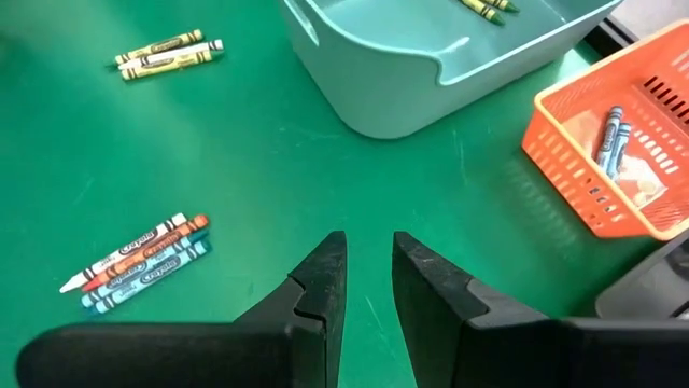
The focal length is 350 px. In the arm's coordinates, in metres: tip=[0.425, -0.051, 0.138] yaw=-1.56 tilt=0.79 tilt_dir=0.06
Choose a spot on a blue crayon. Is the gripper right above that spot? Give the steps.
Blue crayon: at (92, 296)
Spot straight below the gripper: (369, 304)
Gap right in the picture: about -0.187 m
Gap up in the picture: about 0.003 m
Picture right, in the arm's axes = (cos(yaw), sin(yaw)) = (cos(-1.56), sin(-1.56)) = (0.011, -1.000)
Picture up, in the arm's axes = (-sin(yaw), cos(yaw)) = (1.000, 0.011)
Move = gap right * picture right + gap up * picture up = -0.187 * (0.011, -1.000) + 0.003 * (1.000, 0.011) = (0.001, 0.187) m
Target = tip + move = (0.425, -0.051) + (0.001, 0.187) = (0.426, 0.136) m
Length of the move = sqrt(0.001^2 + 0.187^2) = 0.187 m
Lined up (within 0.02 m)? 0.187 >= 0.02, so no
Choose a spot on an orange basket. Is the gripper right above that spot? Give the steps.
Orange basket: at (622, 80)
Spot straight below the gripper: (369, 304)
Gap right in the picture: about 0.210 m
Gap up in the picture: about 0.170 m
Picture right, in the arm's axes = (cos(yaw), sin(yaw)) = (cos(-1.56), sin(-1.56)) = (0.011, -1.000)
Picture up, in the arm's axes = (-sin(yaw), cos(yaw)) = (1.000, 0.011)
Move = gap right * picture right + gap up * picture up = 0.210 * (0.011, -1.000) + 0.170 * (1.000, 0.011) = (0.172, -0.208) m
Target = tip + move = (0.425, -0.051) + (0.172, -0.208) = (0.597, -0.259) m
Length of the move = sqrt(0.172^2 + (-0.208)^2) = 0.270 m
Lined up (within 0.02 m)? 0.270 >= 0.02, so no
